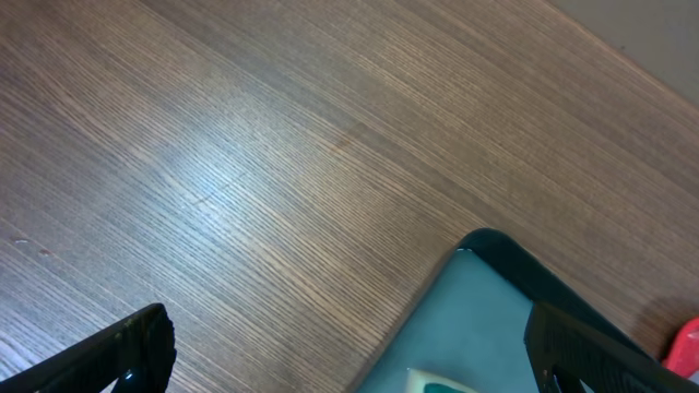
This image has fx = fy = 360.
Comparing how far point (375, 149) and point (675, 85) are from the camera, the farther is point (675, 85).
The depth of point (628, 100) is 34.5 cm.
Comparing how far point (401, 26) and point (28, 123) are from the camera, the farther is point (401, 26).
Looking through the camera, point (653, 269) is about 29.7 cm away.
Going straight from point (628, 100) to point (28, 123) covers 51.2 cm.
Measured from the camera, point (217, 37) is 29.1 cm away.
